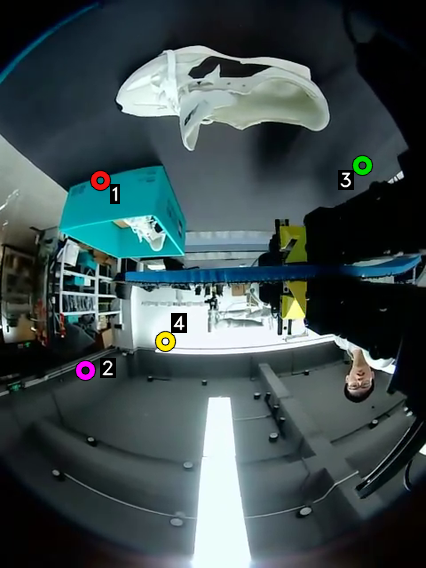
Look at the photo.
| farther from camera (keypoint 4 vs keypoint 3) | Keypoint 4. |
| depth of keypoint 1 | 1.2 feet. |
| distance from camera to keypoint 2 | 9.3 feet. |
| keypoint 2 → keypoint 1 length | 14.2 feet. |
